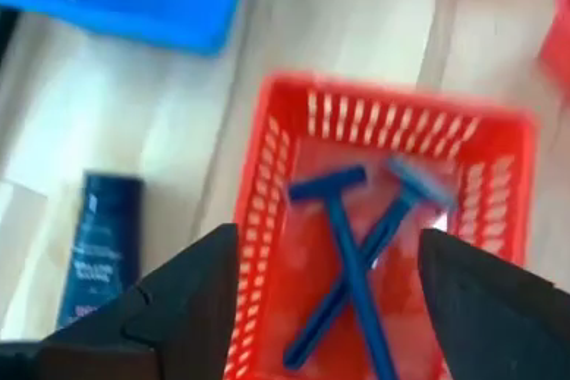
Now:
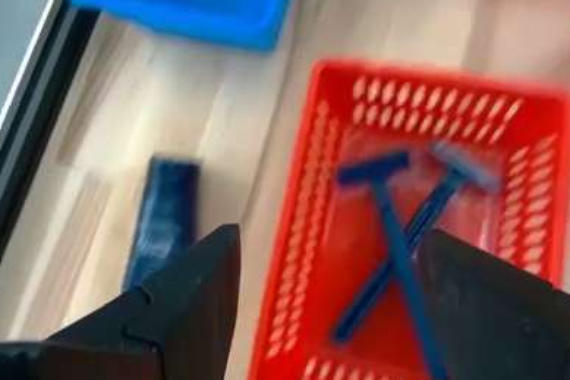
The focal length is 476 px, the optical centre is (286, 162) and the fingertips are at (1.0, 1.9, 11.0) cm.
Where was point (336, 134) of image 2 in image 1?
[288, 149]
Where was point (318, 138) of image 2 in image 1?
[270, 154]
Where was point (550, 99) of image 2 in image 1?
[509, 121]
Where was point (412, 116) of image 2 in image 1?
[368, 131]
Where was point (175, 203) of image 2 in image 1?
[115, 224]
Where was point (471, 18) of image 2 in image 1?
[428, 24]
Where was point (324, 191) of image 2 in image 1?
[276, 209]
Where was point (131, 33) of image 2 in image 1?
[62, 31]
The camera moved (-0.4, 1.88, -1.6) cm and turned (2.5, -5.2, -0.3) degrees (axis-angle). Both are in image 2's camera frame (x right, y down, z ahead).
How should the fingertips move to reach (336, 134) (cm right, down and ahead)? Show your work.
Match in image 1: (288, 149)
Lens distortion: small
With the camera's turn undone = (288, 149) rotated by (-2.5, 5.2, 0.3) degrees = (331, 170)
Parallax in y = 170 - 134 = 36 px
Pixels from centre = 170 - 162 = 8 px
Depth = (focal length * move down - pixels from centre * move ahead) / parallax = (476 * 1.88 - 8 * (-1.6)) / 36 = (894.88 - (-12.8)) / 36 = 907.68 / 36 = 25.2 cm
Right of the camera = (x - centre x) * depth / focal length = (336 - 286) * 25.2 / 476 = 2.6 cm
Down from the camera = (y - centre y) * depth / focal length = (134 - 162) * 25.2 / 476 = -1.5 cm
Offset = (right, down, depth) - fingertips = (2.6, -1.5, 25.2) - (1.0, 1.9, 11.0) = (1.6, -3.4, 14.2) cm
If I closed now, would that point be between the fingertips? no
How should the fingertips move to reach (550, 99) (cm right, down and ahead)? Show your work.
Match in image 1: (509, 121)
Lens distortion: small
With the camera's turn undone = (509, 121) rotated by (-2.5, 5.2, 0.3) degrees = (564, 142)
Parallax in y = 142 - 99 = 43 px
Pixels from centre = 142 - 162 = -20 px
Depth = (focal length * move down - pixels from centre * move ahead) / parallax = (476 * 1.88 - (-20) * (-1.6)) / 43 = (894.88 - 32) / 43 = 862.88 / 43 = 20.1 cm
Right of the camera = (x - centre x) * depth / focal length = (550 - 286) * 20.1 / 476 = 11.1 cm
Down from the camera = (y - centre y) * depth / focal length = (99 - 162) * 20.1 / 476 = -2.7 cm
Offset = (right, down, depth) - fingertips = (11.1, -2.7, 20.1) - (1.0, 1.9, 11.0) = (10.1, -4.6, 9.1) cm
If I closed now, would that point be between the fingertips? no
